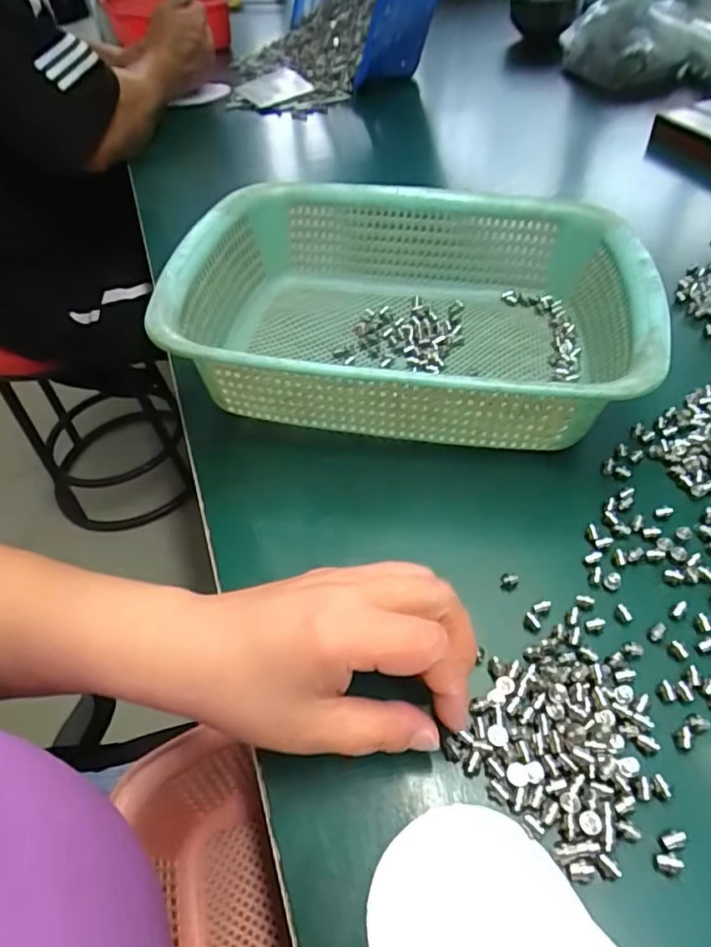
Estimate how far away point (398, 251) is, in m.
0.349
